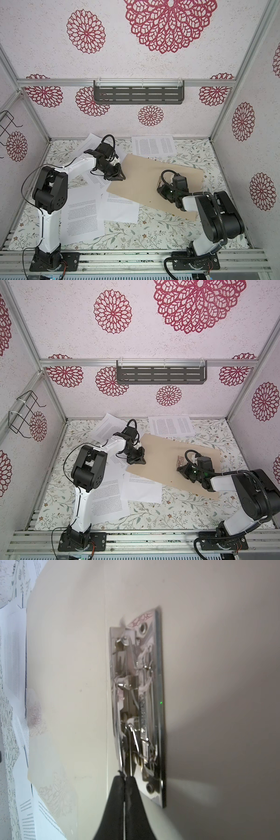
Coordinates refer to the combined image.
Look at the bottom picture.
The range from the camera to the clip at column 138, row 705 is 3.7 in.
The scene depth at the point at column 135, row 676 is 3.7 in.
The distance from the camera to the point at column 102, row 580 is 4.4 in.
As the crow flies, the clip at column 138, row 705 to the point at column 102, row 580 is 3.6 in.
In this image, the depth of the point at column 223, row 649 is roughly 2.6 in.
The point at column 223, row 798 sits 2.8 in from the camera.
